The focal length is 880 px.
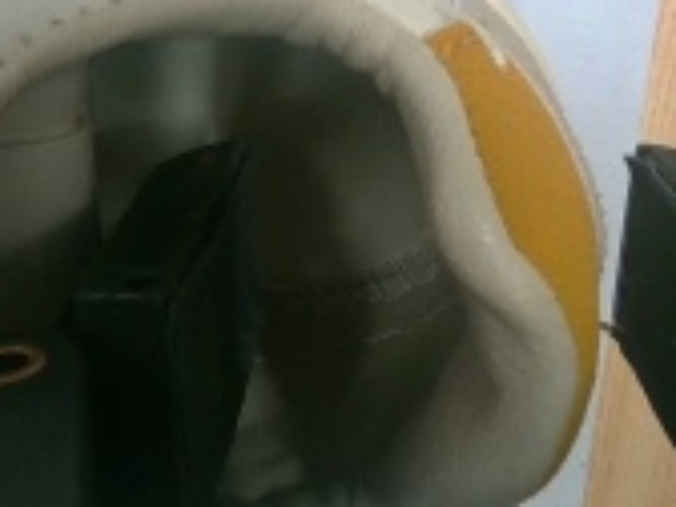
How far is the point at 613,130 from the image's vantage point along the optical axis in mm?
134

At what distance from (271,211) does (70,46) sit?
4.9cm

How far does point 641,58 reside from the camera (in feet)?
0.43

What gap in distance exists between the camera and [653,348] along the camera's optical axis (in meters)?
0.10

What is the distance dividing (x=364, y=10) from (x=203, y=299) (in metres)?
0.03

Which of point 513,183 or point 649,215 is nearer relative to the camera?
point 513,183

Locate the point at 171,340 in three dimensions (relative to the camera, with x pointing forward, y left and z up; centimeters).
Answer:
(6.9, 1.3, -0.7)

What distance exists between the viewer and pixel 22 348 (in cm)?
6.9

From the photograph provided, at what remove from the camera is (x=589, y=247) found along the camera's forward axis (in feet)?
0.22

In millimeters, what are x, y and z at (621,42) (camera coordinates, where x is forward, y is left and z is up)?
(129, -43, 32)

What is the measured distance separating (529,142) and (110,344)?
0.124 ft

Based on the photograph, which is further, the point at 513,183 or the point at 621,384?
the point at 621,384

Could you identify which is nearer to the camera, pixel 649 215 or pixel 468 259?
pixel 468 259

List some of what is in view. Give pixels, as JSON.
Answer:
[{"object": "cream shoe", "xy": [110, 166]}]

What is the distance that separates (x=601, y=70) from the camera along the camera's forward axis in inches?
5.15

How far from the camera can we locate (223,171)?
0.303 ft

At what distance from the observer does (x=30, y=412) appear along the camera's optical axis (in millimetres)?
62

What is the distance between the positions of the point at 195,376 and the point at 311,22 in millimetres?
31
